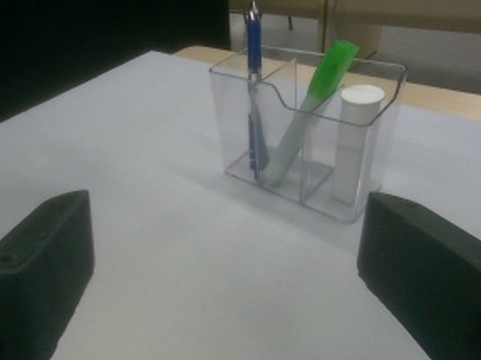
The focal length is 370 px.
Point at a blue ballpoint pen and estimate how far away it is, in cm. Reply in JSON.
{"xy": [253, 17], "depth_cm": 29.8}
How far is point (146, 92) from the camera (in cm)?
51.4
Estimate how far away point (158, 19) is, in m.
1.09
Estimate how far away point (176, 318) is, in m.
0.24
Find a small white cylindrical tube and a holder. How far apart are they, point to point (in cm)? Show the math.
Small white cylindrical tube: pixel (361, 97), depth ≈ 23.7 cm
Holder: pixel (304, 148), depth ≈ 25.9 cm
Offset across the image ≈ 4.3 cm
Depth offset = 25.9 - 23.7 = 2.2 cm
Straight-line distance = √(offset across the image² + depth offset²) = √(4.3² + 2.2²) = 4.8 cm
